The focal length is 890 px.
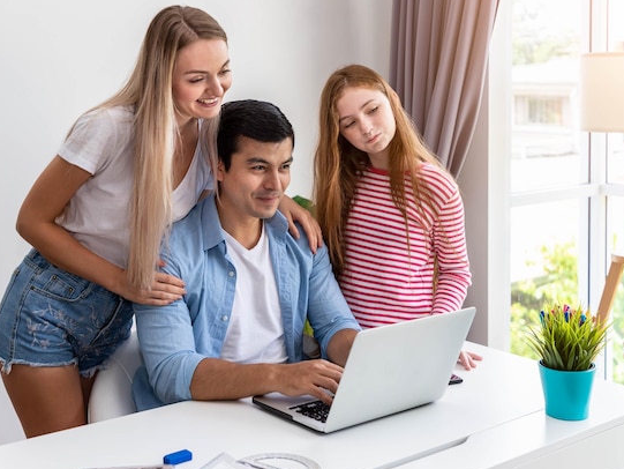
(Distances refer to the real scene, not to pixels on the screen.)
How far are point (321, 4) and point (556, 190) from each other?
1.21m

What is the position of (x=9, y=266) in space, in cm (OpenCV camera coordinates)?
(-88, 9, 261)

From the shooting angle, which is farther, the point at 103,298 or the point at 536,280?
the point at 536,280

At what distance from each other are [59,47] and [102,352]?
0.97m

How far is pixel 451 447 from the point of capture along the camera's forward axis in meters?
1.57

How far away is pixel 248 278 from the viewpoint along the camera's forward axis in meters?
1.99

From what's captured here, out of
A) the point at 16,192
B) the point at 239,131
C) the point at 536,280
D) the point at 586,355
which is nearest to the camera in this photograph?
the point at 586,355

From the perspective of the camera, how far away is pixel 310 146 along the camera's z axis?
3.16 m

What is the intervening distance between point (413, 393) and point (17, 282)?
96cm

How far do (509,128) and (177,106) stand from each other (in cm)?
153

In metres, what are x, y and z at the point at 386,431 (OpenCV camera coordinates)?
(0.14, 0.36, 1.63)

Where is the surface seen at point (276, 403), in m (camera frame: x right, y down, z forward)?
(-0.07, 0.33, 1.73)

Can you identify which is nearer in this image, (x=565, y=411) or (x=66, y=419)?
(x=565, y=411)

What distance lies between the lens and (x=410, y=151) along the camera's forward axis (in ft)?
7.10

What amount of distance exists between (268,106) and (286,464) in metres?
0.83

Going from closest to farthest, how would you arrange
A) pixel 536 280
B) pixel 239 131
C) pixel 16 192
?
pixel 239 131 < pixel 16 192 < pixel 536 280

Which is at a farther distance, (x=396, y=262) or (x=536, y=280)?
(x=536, y=280)

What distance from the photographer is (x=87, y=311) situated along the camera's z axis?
204 centimetres

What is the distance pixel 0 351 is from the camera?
2.07 meters

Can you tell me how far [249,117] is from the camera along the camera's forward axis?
1.94 meters

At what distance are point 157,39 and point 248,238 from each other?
475mm

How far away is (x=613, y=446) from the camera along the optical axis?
5.49 ft

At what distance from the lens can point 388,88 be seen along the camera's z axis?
218 centimetres
